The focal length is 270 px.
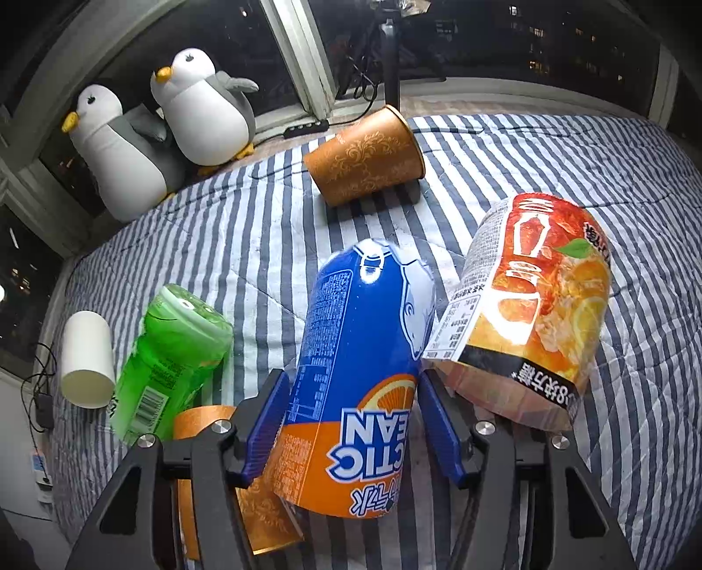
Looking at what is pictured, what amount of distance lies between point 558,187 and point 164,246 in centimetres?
46.0

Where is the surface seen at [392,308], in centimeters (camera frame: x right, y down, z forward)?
(1.7, 0.2, 11.4)

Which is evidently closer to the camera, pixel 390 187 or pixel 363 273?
pixel 363 273

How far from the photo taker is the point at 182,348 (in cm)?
14.6

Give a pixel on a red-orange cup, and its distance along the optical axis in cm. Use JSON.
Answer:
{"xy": [531, 320], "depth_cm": 8.4}

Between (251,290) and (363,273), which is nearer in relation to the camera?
(363,273)

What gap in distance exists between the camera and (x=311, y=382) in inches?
4.20

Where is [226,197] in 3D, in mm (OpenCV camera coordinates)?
(-154, -130, 289)

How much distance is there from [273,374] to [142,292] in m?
0.268

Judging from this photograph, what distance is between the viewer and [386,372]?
0.345 ft

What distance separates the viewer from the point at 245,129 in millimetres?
325

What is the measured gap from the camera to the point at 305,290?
20.4 centimetres

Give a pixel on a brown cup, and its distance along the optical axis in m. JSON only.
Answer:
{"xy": [266, 517], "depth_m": 0.097}

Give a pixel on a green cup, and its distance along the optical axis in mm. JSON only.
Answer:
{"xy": [171, 351], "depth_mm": 143}

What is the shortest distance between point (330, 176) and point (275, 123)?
0.292 m

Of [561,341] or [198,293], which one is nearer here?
[561,341]

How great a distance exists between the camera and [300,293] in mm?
204

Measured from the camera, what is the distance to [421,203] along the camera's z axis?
0.711 feet

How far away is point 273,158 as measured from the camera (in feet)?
0.980

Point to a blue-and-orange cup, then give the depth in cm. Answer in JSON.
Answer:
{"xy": [364, 377], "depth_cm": 10.2}

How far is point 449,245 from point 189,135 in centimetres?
38.3
